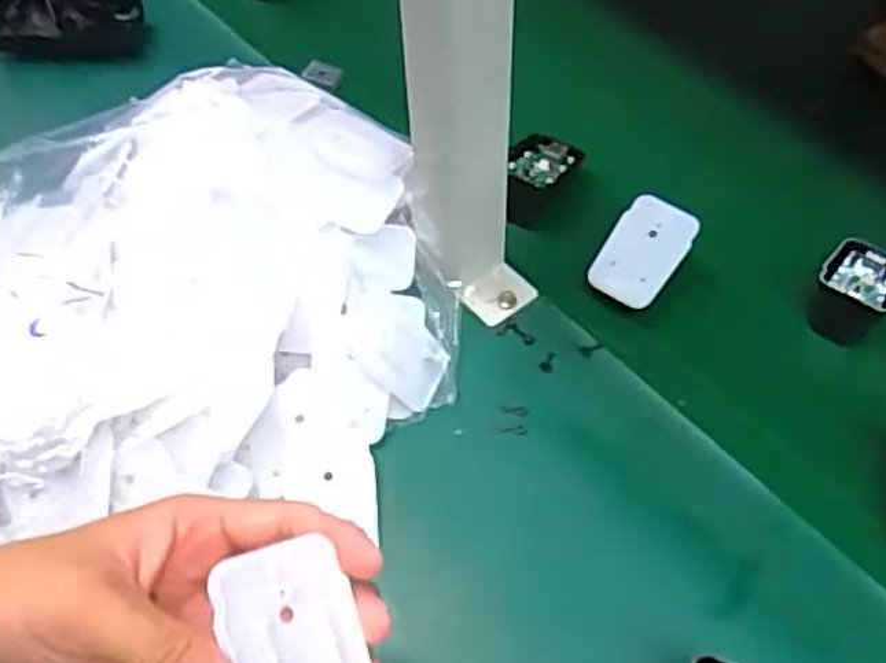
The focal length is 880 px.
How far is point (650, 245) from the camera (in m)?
0.52
